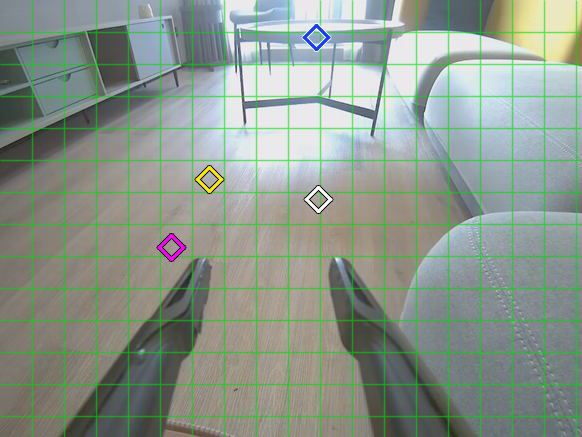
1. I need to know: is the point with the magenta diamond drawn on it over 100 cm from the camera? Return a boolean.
false
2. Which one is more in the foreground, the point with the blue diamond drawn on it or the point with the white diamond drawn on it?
the point with the white diamond drawn on it
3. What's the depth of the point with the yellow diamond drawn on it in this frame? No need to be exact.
~109 cm
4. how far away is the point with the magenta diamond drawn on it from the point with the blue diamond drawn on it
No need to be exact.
~98 cm
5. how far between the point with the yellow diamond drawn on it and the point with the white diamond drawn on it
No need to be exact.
~42 cm
